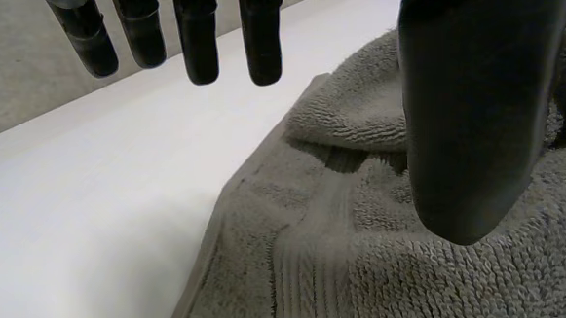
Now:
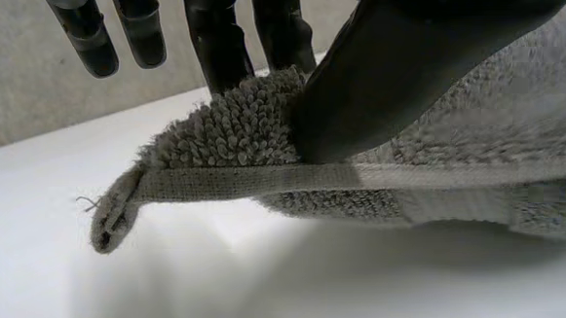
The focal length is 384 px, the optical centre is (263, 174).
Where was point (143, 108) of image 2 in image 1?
[28, 125]
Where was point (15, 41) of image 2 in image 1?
out of view
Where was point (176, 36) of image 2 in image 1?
[51, 42]
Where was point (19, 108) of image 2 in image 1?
out of view
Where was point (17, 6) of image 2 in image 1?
out of view
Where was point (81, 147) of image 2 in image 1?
out of view
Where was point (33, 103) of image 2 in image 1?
out of view
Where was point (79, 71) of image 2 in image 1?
out of view
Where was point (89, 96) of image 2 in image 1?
out of view
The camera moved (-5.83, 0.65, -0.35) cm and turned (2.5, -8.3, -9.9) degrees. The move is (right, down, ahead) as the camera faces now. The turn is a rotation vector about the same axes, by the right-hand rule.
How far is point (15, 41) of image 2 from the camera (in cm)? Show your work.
Same point in image 1: out of view, so can't triangulate
Estimated depth ≈ 55.8 cm
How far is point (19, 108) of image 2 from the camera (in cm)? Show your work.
Same point in image 1: out of view, so can't triangulate
Estimated depth ≈ 59.0 cm
